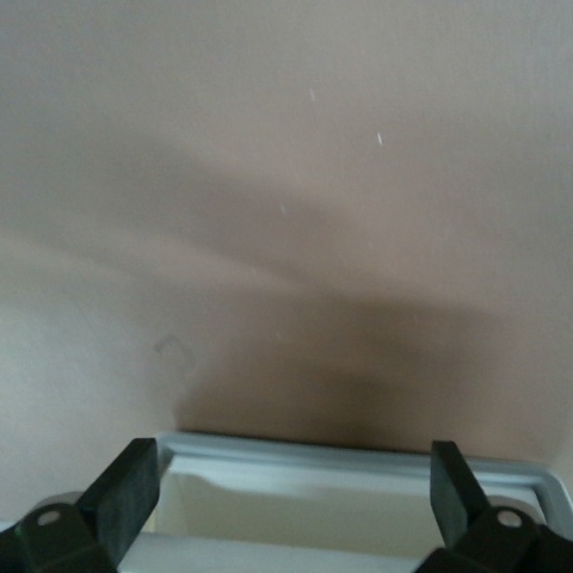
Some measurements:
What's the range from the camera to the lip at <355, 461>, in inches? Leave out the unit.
12.5

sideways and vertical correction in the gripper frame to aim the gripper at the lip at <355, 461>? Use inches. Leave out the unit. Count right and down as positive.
[1.2, 2.7]

